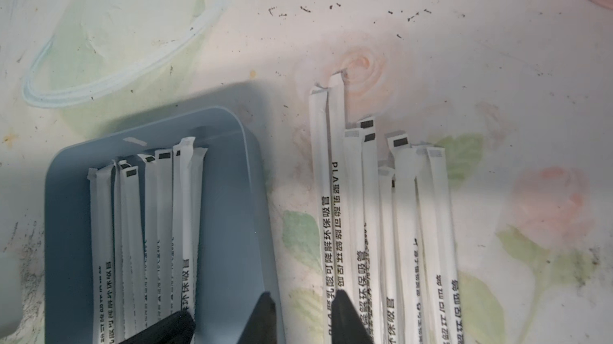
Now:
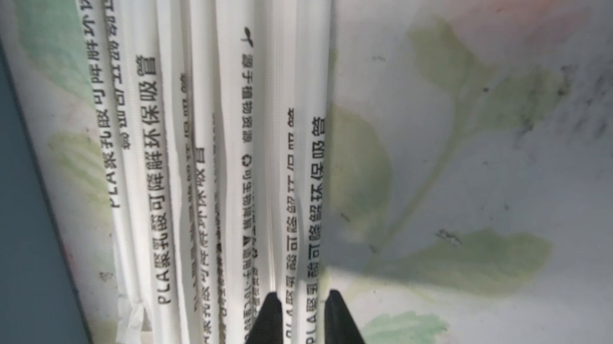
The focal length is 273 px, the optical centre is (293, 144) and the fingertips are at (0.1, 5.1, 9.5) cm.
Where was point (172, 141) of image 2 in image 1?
[376, 295]
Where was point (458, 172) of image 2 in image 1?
[547, 312]
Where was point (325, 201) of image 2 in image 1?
[465, 331]
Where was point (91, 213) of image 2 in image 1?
[308, 339]
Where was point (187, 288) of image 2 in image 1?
out of view
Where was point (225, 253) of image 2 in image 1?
out of view
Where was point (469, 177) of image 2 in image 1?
[555, 315]
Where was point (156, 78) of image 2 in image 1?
[366, 261]
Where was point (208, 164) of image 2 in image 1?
[396, 308]
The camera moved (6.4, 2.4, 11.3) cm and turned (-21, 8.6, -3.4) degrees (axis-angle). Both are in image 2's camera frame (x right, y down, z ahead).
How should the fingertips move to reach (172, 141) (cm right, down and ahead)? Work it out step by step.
In image 1: (376, 295)
Lens distortion: small
With the camera's turn undone = (376, 295) rotated by (21, -8.6, 3.4) degrees = (321, 182)
Parallax in x = 321 - 172 = 149 px
Pixels from centre = 321 - 293 = 28 px
Depth = (focal length * move right - pixels from centre * move ahead) / parallax = (273 * 6.4 - 28 * 11.3) / 149 = (1747.2 - 316.4) / 149 = 1430.8 / 149 = 9.6 cm
Right of the camera = (x - centre x) * depth / focal length = (172 - 293) * 9.6 / 273 = -4.3 cm
Down from the camera = (y - centre y) * depth / focal length = (141 - 144) * 9.6 / 273 = -0.1 cm
Offset = (right, down, depth) - fingertips = (-4.3, -0.1, 9.6) - (0.1, 5.1, 9.5) = (-4.4, -5.2, 0.1) cm
Would the fingertips close on that exact spot? no
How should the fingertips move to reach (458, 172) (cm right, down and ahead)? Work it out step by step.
In image 1: (547, 312)
Lens distortion: small, but non-square pixels can throw off triangulation
Depth by eye ~ 9.8 cm
Right of the camera = (x - centre x) * depth / focal length = (458 - 293) * 9.8 / 273 = 5.9 cm
Down from the camera = (y - centre y) * depth / focal length = (172 - 144) * 9.8 / 273 = 1.0 cm
Offset = (right, down, depth) - fingertips = (5.9, 1.0, 9.8) - (0.1, 5.1, 9.5) = (5.8, -4.1, 0.3) cm
Would the fingertips close on that exact spot? no
